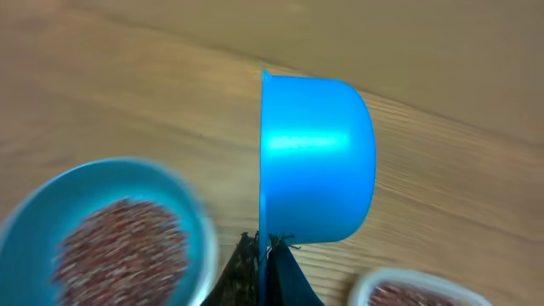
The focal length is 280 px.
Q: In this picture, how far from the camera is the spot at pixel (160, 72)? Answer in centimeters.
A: About 42.4 cm.
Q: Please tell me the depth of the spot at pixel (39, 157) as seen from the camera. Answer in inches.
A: About 13.7 in.
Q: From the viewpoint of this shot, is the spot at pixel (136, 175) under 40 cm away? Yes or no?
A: Yes.
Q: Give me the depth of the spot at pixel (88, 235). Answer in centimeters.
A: About 27.8 cm.
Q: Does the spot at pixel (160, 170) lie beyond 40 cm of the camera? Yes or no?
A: No.
